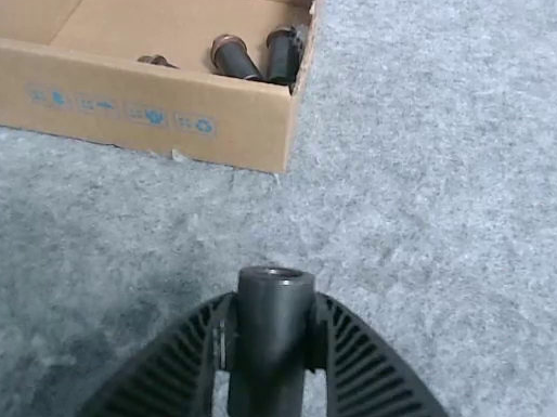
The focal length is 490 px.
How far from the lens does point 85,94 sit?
216mm

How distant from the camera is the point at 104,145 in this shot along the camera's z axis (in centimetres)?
24.1

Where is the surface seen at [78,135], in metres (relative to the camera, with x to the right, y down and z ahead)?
(-0.096, -0.035, 0.239)

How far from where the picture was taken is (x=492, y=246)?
214 mm

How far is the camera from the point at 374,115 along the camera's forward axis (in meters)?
0.262

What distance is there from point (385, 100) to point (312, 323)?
181mm

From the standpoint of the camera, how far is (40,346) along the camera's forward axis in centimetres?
18.1

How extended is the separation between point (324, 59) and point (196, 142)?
4.23 inches

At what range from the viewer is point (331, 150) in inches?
9.68

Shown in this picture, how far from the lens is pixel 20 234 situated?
0.209 metres

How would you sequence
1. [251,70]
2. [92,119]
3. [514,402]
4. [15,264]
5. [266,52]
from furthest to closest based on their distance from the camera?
[266,52], [251,70], [92,119], [15,264], [514,402]

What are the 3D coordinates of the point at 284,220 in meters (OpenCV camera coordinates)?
(0.003, 0.005, 0.219)

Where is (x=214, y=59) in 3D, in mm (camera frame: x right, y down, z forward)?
(-35, -80, 266)

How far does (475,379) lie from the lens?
0.178 metres

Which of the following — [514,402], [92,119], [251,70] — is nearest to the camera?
[514,402]

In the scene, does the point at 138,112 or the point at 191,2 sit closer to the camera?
the point at 138,112

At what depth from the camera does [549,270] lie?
0.683ft

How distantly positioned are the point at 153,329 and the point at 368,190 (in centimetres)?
11.4

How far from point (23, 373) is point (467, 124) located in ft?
0.767

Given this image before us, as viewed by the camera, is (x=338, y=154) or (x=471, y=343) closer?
(x=471, y=343)

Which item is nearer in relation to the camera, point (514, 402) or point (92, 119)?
point (514, 402)

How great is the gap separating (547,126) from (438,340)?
14.8 centimetres

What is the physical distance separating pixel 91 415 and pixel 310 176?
168 mm
